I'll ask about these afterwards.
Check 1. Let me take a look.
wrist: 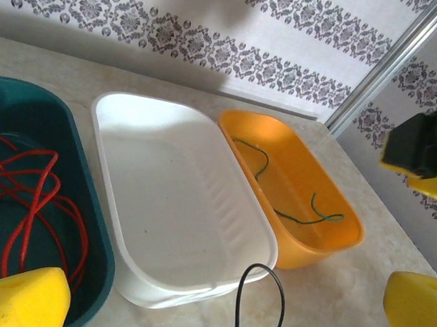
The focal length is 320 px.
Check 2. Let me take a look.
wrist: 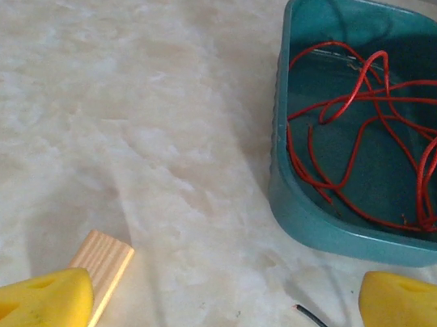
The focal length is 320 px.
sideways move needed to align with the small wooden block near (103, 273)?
0.072 m left
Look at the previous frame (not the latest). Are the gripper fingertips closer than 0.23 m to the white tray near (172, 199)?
nope
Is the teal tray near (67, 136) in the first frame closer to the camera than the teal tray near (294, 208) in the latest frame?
nope
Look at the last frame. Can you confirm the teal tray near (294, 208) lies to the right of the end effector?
yep
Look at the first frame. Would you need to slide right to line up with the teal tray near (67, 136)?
nope
